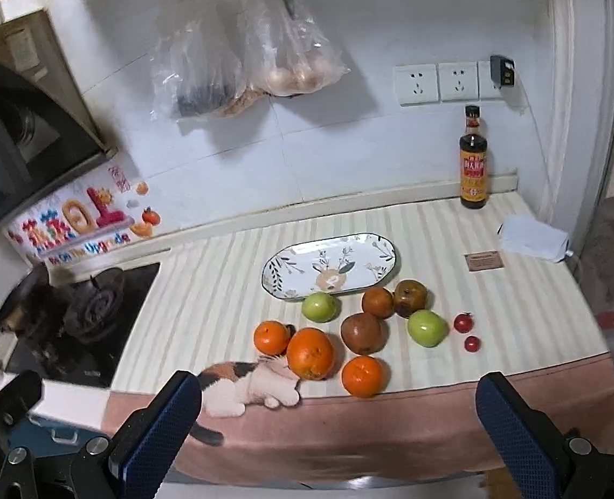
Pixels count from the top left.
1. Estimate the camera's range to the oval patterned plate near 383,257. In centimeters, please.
65.3 centimeters
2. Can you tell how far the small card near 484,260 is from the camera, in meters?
0.589 meters
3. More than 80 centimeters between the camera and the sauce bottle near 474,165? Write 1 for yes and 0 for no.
0
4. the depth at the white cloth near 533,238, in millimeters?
568 millimeters
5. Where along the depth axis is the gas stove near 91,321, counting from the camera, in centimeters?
76.0 centimeters
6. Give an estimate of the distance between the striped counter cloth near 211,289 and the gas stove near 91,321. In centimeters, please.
38.6 centimeters
